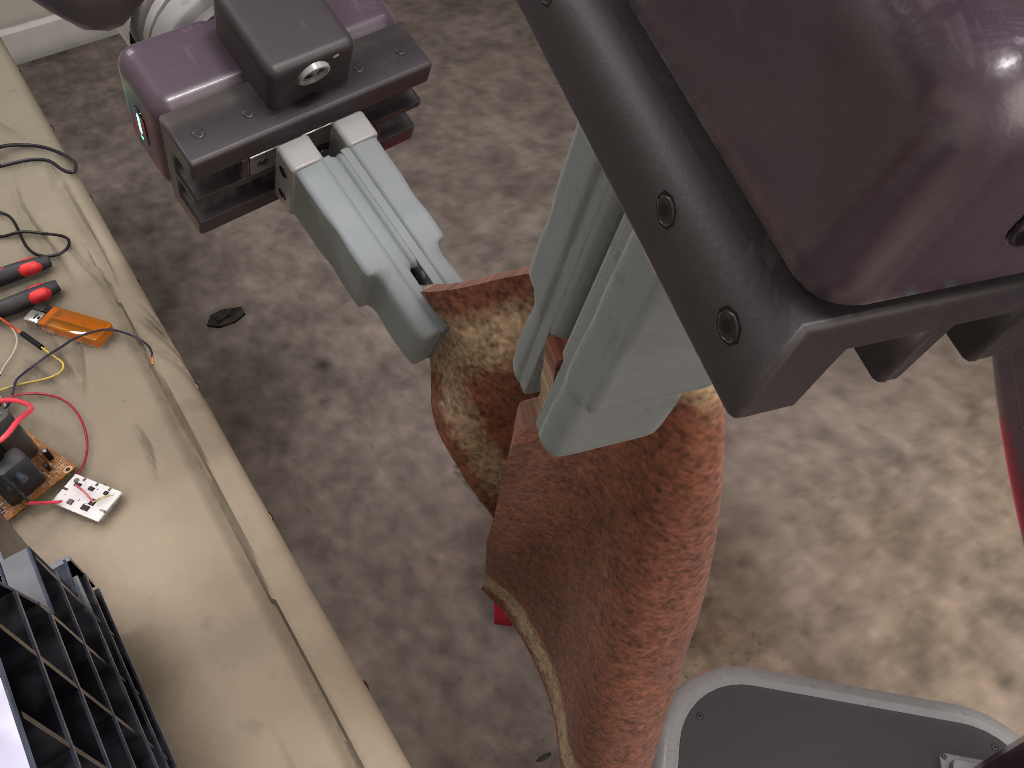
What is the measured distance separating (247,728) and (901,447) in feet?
4.252

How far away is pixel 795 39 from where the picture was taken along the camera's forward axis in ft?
0.247

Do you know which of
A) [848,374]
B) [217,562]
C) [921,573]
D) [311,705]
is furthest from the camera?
[848,374]

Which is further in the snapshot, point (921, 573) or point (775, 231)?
point (921, 573)

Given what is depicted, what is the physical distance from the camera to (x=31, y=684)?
1.120 ft

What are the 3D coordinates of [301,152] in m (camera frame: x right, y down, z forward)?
(-0.072, -0.079, 0.283)

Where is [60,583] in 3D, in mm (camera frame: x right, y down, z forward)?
(-249, 110, 456)

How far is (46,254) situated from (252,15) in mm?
662

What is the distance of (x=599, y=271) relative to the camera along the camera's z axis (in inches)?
5.81

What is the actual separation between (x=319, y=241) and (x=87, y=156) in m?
2.099

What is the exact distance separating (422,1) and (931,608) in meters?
2.180

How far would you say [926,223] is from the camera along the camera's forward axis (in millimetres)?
71

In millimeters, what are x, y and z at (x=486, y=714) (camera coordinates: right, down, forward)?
(-37, 482, 1204)

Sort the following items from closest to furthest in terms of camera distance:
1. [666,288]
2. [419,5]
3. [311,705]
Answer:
[666,288] < [311,705] < [419,5]

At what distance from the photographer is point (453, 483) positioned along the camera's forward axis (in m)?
1.452

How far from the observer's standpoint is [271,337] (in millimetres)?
1677

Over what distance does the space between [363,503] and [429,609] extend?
0.232 meters

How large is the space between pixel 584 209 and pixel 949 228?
0.265 feet

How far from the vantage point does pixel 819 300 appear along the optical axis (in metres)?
0.085

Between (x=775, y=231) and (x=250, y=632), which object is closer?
(x=775, y=231)

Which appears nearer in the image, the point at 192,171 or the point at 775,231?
the point at 775,231

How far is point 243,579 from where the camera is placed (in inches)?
23.14

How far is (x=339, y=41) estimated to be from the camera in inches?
10.45
